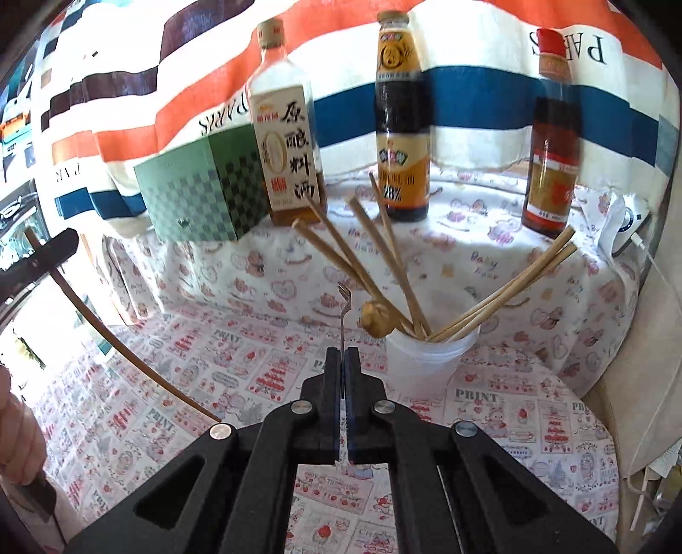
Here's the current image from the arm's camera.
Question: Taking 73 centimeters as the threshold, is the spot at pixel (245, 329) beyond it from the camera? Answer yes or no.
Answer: no

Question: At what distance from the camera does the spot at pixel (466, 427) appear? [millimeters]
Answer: The depth is 64 millimeters.

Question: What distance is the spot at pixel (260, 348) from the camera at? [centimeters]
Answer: The depth is 34.3 centimeters.

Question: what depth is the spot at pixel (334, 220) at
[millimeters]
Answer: It's 301 millimeters away.

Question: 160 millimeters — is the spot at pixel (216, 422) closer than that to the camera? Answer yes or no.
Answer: no

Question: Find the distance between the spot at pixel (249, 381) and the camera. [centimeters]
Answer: I'd estimate 29.9 centimeters.

